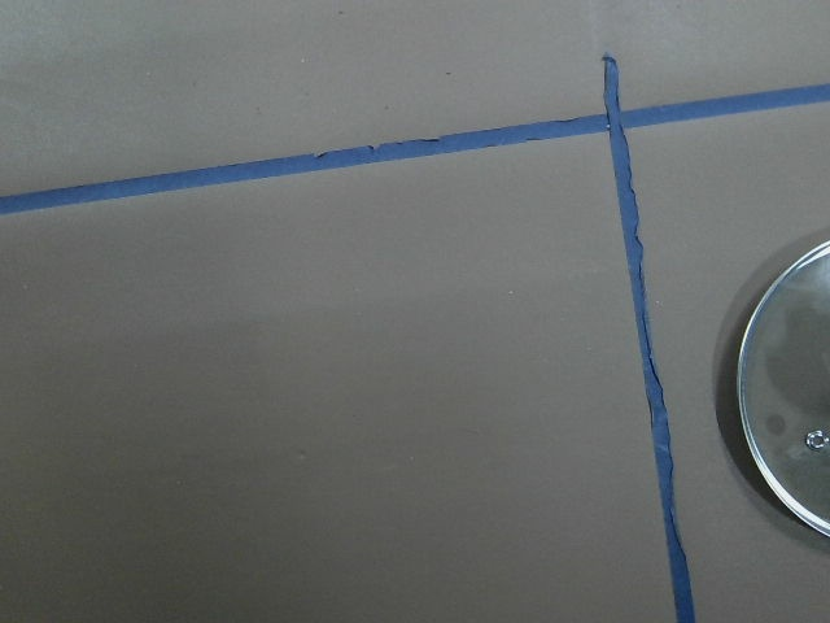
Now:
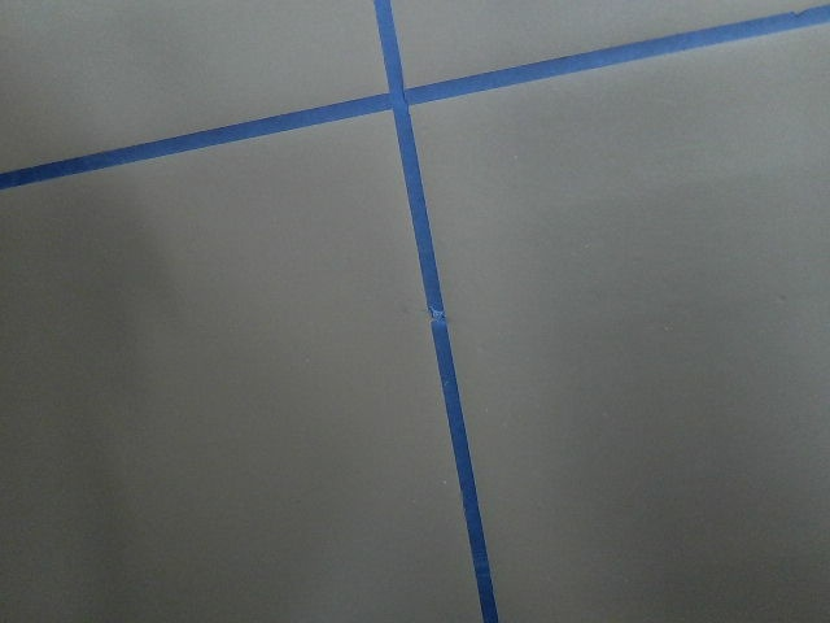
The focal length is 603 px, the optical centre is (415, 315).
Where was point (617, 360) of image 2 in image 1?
[125, 516]
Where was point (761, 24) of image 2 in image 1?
[281, 164]
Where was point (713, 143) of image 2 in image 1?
[231, 283]
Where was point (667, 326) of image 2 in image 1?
[179, 480]
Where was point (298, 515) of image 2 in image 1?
out of view
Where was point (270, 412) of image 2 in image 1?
out of view
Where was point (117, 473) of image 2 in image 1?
out of view
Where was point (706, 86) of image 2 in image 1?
[224, 224]
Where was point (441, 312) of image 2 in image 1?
out of view
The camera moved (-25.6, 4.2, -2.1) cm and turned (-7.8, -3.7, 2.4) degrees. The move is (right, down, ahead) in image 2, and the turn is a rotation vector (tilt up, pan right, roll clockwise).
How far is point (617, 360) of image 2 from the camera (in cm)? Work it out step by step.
Same point in image 1: (125, 516)
Lens distortion: small
Without the rotation = (125, 516) rotated by (7.8, 3.7, -2.4) degrees = (187, 434)
Shift in x = 187 - 617 = -430 px
Pixels from centre = 187 - 415 = -228 px
Depth = (focal length × move right - pixels from centre × move ahead) / shift = (603 × (-25.6) - (-228) × (-2.1)) / (-430) = (-15436.8 - 478.8) / (-430) = -15915.6 / (-430) = 37.0 cm
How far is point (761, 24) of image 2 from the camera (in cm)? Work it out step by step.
Same point in image 1: (281, 164)
Lens distortion: small
Without the rotation = (281, 164) rotated by (7.8, 3.7, -2.4) degrees = (308, 81)
Shift in x = 308 - 761 = -453 px
Pixels from centre = 308 - 415 = -107 px
Depth = (focal length × move right - pixels from centre × move ahead) / shift = (603 × (-25.6) - (-107) × (-2.1)) / (-453) = (-15436.8 - 224.7) / (-453) = -15661.5 / (-453) = 34.6 cm
